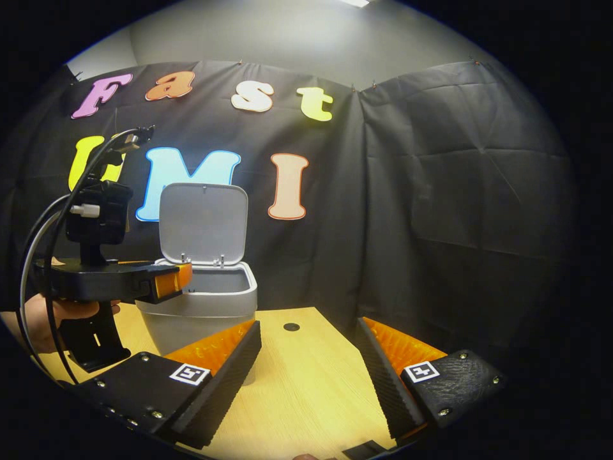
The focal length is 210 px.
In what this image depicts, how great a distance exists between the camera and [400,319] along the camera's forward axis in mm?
739

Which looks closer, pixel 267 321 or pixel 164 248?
pixel 164 248

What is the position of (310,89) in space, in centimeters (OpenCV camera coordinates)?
(1.5, -82.2, 81.1)

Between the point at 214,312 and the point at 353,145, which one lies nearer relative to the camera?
the point at 214,312

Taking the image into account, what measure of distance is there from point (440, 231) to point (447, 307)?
13.44 inches

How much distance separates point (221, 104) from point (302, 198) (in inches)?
23.10

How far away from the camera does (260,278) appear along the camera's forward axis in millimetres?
751

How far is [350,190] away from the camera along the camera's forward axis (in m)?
0.901

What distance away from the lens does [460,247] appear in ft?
1.917

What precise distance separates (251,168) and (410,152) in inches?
26.59

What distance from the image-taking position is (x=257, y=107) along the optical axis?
703 millimetres

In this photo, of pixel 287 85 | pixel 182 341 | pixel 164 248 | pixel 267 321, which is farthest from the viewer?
pixel 287 85

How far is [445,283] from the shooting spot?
2.019ft

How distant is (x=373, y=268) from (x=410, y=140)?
0.690 m

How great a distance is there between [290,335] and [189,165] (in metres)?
0.720

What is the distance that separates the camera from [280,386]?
301mm

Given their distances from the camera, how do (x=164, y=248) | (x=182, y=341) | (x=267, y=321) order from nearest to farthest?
(x=182, y=341), (x=164, y=248), (x=267, y=321)

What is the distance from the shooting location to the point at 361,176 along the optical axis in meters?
0.921

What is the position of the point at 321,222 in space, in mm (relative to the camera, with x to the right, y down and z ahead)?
(65, -36, 880)

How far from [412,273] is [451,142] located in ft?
2.112

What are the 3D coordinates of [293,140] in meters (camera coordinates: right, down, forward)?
(-0.057, -0.428, 0.786)

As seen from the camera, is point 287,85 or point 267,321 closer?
point 267,321

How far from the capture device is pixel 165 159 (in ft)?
1.806
